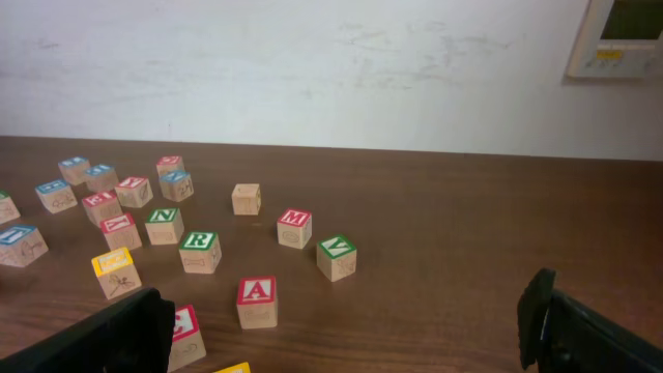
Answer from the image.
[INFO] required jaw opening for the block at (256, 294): 0.033 metres
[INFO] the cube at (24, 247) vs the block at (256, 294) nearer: The block
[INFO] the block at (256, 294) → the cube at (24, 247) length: 0.266 metres
